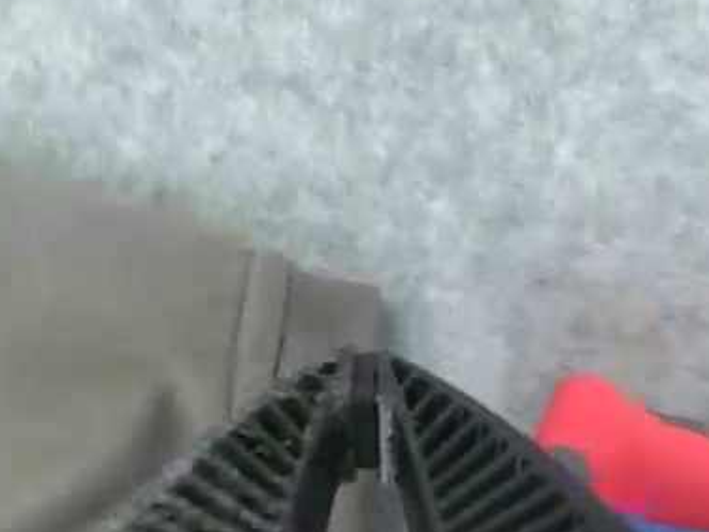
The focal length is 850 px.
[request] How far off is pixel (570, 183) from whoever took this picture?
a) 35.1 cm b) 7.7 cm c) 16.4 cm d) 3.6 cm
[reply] c)
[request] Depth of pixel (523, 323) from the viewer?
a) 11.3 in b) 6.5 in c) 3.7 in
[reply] b)
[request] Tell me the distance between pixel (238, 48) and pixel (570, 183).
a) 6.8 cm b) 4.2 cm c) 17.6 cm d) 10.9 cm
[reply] a)
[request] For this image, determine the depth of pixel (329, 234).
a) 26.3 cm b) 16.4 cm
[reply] b)
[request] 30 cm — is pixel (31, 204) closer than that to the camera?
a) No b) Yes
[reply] b)
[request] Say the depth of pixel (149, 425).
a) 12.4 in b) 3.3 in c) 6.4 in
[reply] c)
